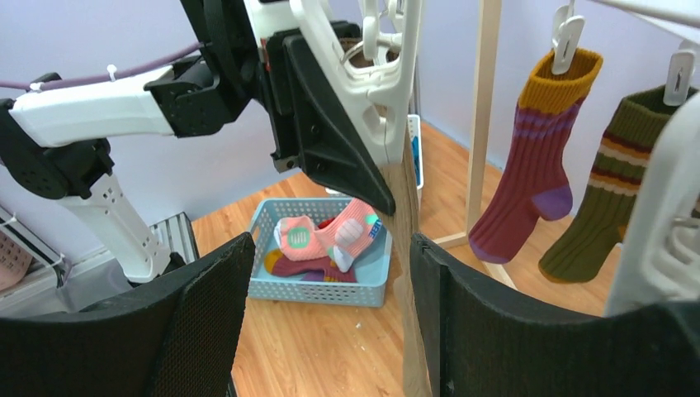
The white clip at pixel <567, 29> lies to the gripper's right.
The lateral offset of the sock at pixel <533, 192> from the gripper fingertips is 217 millimetres right.
Along where the gripper points, the separation between its tips and the white clip at pixel <567, 29> is 204 millimetres.
